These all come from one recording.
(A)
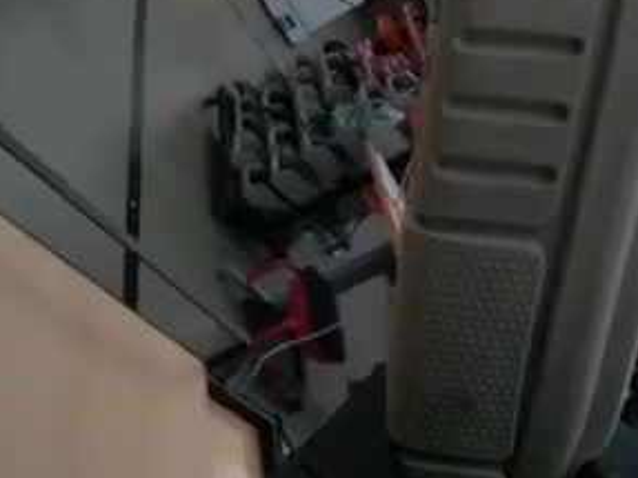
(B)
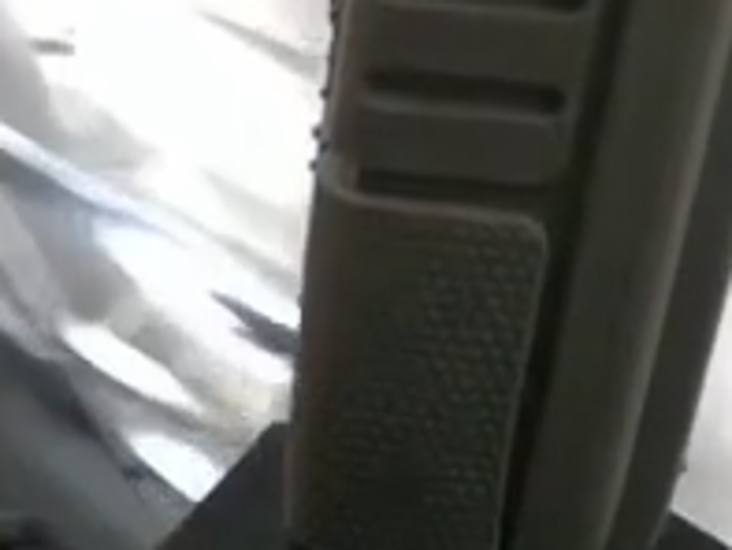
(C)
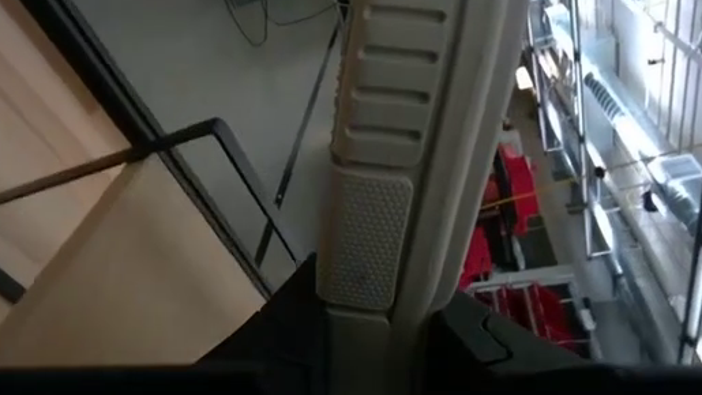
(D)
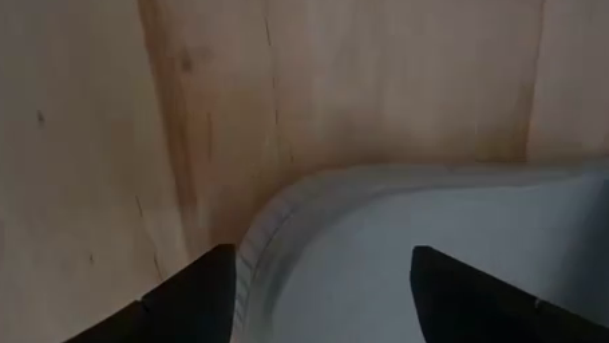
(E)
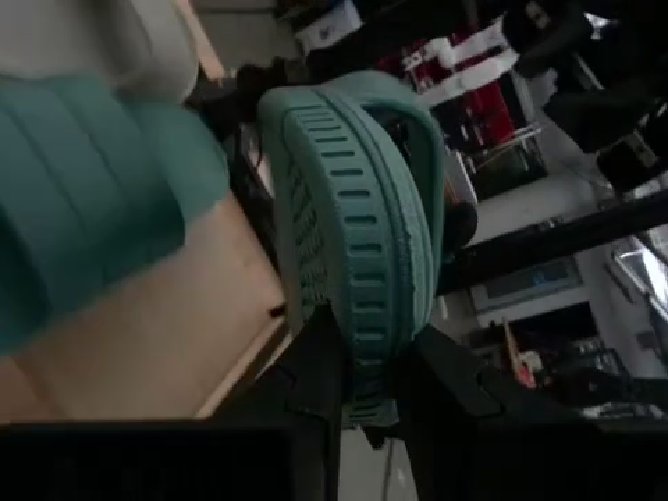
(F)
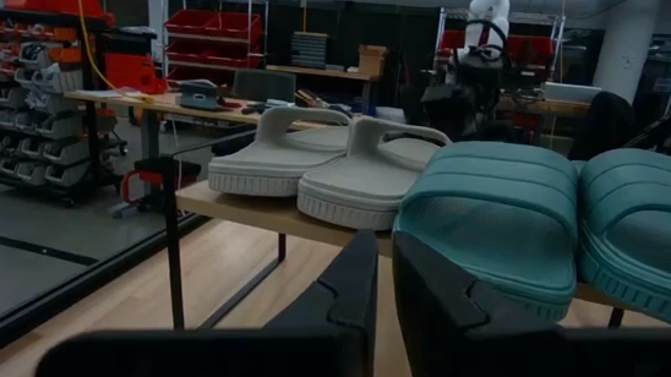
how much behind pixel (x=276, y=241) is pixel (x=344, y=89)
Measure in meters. 3.82
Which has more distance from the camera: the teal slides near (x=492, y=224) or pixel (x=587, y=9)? pixel (x=587, y=9)
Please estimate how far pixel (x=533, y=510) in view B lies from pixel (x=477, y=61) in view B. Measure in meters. 0.03
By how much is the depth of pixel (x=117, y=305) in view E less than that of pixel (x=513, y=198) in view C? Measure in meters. 2.43
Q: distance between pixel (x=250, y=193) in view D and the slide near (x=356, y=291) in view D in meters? 0.05
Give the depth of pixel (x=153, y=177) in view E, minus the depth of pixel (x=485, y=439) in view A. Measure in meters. 0.14
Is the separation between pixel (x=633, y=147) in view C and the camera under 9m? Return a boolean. True
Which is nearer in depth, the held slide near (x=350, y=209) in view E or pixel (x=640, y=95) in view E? held slide near (x=350, y=209) in view E
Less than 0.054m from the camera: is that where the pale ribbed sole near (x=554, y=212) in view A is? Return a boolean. False
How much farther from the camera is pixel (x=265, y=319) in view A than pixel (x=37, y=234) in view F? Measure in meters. 0.65
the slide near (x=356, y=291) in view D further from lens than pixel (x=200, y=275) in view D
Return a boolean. True
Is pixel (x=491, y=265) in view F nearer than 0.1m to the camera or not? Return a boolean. False
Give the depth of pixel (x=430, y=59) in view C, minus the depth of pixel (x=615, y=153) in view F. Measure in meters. -0.17
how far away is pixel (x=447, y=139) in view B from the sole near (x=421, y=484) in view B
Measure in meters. 0.02
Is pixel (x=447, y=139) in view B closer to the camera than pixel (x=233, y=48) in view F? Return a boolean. True
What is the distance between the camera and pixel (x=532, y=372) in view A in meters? 0.07
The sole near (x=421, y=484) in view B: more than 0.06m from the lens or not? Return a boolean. True
